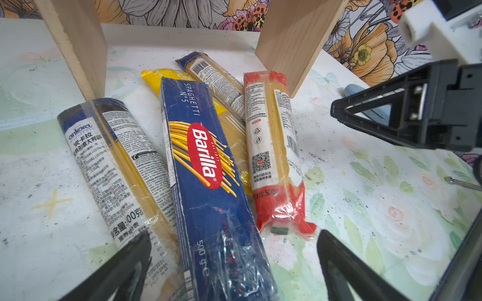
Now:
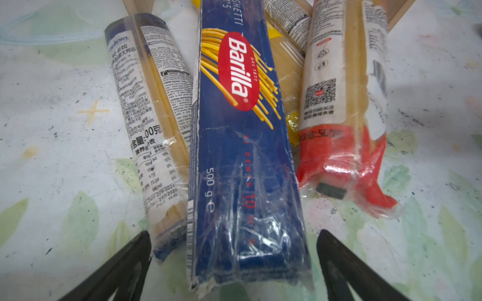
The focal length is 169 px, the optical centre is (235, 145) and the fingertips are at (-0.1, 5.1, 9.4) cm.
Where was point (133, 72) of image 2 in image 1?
[103, 160]
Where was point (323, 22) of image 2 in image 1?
[253, 105]
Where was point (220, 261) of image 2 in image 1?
out of view
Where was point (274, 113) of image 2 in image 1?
[234, 182]
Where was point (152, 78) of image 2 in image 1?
[124, 164]
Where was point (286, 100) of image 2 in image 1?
[239, 163]
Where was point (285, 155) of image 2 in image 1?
[247, 214]
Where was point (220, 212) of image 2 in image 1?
[214, 273]
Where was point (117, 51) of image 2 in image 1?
[80, 139]
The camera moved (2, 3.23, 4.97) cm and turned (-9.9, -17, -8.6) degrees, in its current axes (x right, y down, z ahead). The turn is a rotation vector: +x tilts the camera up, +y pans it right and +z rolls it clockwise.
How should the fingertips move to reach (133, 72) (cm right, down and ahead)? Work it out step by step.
Same point in image 1: (103, 160)
Lens distortion: small, but non-square pixels can throw off triangulation
Depth ≈ 17.2 cm
Right of the camera ≈ -10.3 cm
Down from the camera ≈ -6.9 cm
Offset = (right, down, depth) - fingertips = (-10.3, -6.9, 17.2) - (-0.1, 5.1, 9.4) = (-10.2, -12.0, 7.8) cm
Between the fingers? no
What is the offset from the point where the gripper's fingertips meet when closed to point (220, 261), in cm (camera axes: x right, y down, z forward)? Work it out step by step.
Same point in image 1: out of view, so can't triangulate
Depth ≈ 8.2 cm
Right of the camera ≈ -0.7 cm
Down from the camera ≈ 5.3 cm
Offset = (right, down, depth) - fingertips = (-0.7, 5.3, 8.2) - (-0.1, 5.1, 9.4) = (-0.6, 0.2, -1.2) cm
Between the fingers? yes
